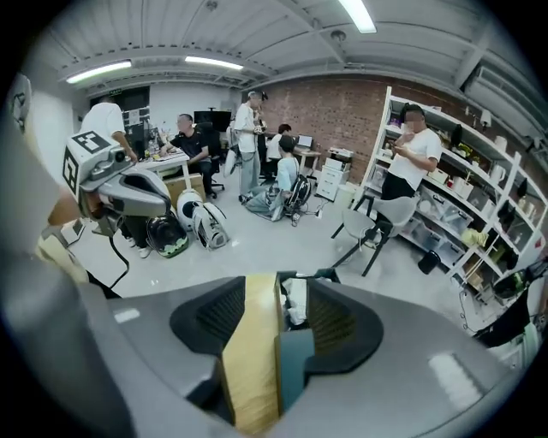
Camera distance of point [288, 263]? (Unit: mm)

1166

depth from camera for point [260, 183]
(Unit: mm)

2530

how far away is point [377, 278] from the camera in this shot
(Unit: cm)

104.7

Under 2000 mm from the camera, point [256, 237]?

yes

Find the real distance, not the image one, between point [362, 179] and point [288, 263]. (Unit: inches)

87.8

